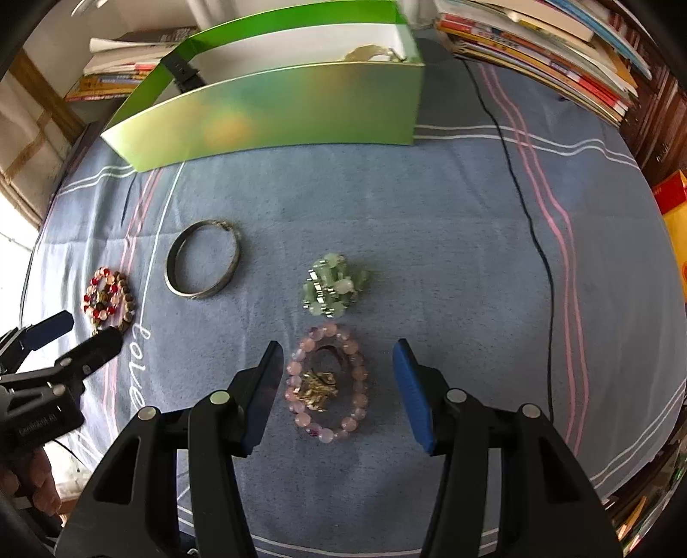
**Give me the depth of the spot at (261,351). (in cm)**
about 14.5 cm

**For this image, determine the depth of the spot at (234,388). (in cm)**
about 8.1 cm

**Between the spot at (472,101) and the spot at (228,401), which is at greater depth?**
the spot at (472,101)

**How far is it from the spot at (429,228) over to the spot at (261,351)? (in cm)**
about 12.6 cm

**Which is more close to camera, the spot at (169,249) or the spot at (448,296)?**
the spot at (448,296)

